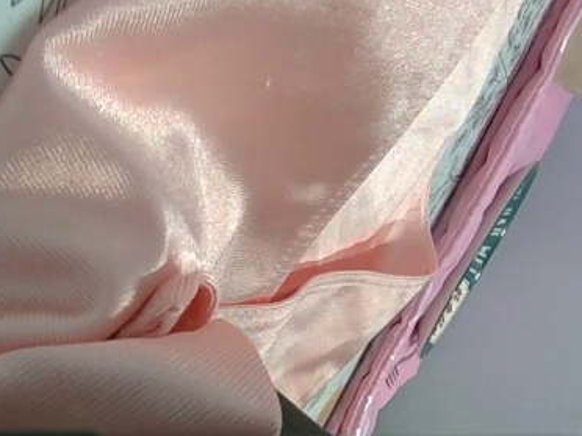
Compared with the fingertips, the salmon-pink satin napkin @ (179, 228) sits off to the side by 0.003 m left.
